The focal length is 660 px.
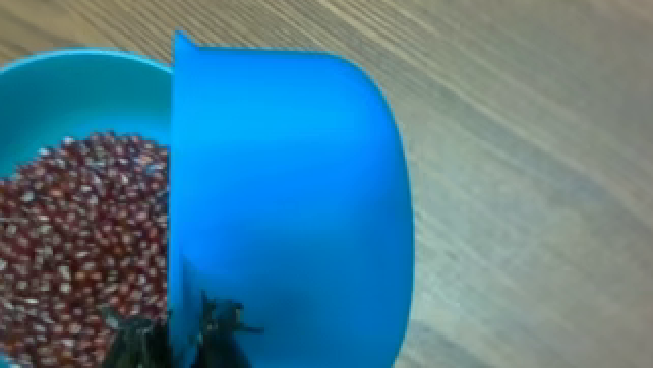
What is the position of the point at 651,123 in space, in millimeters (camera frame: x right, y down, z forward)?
(161, -32, 370)

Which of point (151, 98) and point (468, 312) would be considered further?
point (468, 312)

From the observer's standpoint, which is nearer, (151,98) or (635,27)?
(151,98)

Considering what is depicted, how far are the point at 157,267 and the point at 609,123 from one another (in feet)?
0.787

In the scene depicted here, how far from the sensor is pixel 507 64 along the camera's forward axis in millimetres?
371

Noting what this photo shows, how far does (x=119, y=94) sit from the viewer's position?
0.932 feet

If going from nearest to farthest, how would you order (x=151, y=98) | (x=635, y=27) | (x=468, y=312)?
(x=151, y=98)
(x=468, y=312)
(x=635, y=27)

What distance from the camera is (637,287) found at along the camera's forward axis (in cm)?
35.7

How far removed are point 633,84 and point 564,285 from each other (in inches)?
4.36

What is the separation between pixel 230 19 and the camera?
14.47 inches

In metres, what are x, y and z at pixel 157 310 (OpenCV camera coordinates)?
(-0.075, 0.056, 0.292)

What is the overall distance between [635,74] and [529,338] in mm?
147

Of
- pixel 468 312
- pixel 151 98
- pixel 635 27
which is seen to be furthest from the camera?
pixel 635 27

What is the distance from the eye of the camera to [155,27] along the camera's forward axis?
1.197ft

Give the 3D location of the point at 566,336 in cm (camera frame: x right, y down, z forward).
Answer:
(11.1, 7.1, 35.1)

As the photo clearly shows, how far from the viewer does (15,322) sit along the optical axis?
0.286 metres

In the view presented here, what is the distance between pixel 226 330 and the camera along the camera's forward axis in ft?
0.290

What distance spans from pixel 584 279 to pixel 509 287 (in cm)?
3.5

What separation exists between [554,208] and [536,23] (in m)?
0.099

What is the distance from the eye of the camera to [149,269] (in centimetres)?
29.3

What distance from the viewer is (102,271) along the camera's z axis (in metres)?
0.290

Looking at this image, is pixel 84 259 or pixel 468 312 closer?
pixel 84 259

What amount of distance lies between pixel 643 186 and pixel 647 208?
11 millimetres
